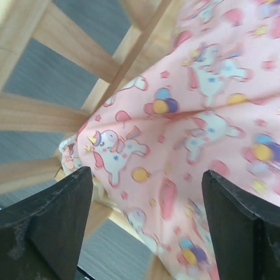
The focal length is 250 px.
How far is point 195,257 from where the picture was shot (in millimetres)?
220

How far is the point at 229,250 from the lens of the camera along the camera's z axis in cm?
9.7

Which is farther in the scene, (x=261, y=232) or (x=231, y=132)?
(x=231, y=132)

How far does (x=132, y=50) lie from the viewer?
31.0cm

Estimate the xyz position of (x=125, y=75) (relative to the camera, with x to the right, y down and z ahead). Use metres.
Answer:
(-0.019, -0.083, 0.330)

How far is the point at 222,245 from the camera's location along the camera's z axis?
10.5cm

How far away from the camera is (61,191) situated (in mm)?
105

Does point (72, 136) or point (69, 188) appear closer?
point (69, 188)

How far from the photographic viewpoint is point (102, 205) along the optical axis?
0.30 meters

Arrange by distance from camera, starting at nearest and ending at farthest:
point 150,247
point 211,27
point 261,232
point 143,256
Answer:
point 261,232, point 211,27, point 150,247, point 143,256

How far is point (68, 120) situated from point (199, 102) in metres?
0.14

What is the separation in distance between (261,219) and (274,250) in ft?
0.03

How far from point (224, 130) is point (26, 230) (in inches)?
6.94

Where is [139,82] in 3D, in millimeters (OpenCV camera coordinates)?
(0, -49, 218)

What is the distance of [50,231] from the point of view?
8.9 centimetres

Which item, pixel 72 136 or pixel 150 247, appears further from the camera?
pixel 72 136

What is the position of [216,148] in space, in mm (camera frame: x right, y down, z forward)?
(64, 7, 206)

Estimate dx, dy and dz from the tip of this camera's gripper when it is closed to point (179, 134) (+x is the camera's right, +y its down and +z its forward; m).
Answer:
(0.033, -0.025, 0.082)

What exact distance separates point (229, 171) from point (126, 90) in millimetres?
112

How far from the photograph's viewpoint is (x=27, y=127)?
0.723ft

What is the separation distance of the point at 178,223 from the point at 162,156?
6.2cm

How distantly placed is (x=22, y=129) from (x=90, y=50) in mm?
93

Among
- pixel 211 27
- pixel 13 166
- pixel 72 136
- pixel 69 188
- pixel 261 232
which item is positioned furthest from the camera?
pixel 72 136

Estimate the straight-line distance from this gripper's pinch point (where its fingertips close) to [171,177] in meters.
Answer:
0.07

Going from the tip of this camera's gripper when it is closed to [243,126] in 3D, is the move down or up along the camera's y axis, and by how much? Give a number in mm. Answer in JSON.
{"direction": "up", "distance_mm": 31}

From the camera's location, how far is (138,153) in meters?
0.25

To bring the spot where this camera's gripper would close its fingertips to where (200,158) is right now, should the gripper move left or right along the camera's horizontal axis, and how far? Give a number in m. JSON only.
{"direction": "right", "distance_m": 0.047}
